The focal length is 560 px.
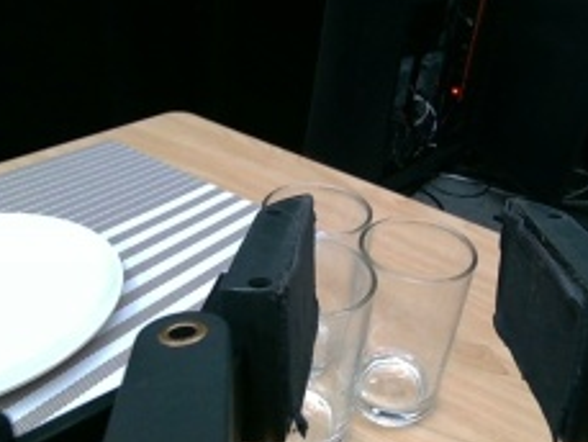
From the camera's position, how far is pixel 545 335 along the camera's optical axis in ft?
0.27

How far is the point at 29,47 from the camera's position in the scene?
1301mm

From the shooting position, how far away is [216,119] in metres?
1.60

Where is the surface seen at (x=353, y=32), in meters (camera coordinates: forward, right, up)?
(1.553, 0.169, 0.527)

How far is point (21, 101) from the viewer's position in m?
1.33

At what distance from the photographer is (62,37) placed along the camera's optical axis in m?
1.34

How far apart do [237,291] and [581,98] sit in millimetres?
1626

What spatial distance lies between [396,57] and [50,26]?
847 millimetres

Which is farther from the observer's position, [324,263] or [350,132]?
[350,132]

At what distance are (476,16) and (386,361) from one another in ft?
5.98

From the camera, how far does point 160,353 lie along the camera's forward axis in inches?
2.71

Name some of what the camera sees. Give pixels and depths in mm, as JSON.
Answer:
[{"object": "tumblers", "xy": [365, 304], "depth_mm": 248}]

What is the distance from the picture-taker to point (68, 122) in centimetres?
143.0

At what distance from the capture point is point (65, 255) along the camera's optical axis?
438mm

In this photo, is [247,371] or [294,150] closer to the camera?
[247,371]

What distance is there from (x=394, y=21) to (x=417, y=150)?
50.8 cm

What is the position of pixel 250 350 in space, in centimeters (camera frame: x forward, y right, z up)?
(7.8, -0.6, -1.8)

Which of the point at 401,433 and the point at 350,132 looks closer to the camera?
the point at 401,433
